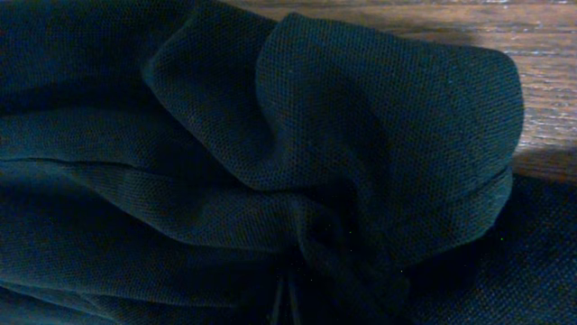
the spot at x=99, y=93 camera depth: 10.4 cm
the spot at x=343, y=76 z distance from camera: 7.5 cm
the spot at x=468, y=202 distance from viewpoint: 7.1 cm
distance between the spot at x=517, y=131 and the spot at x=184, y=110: 9.0 cm
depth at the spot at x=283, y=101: 7.7 cm
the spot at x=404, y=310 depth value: 8.2 cm
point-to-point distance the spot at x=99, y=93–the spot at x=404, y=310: 12.2 cm
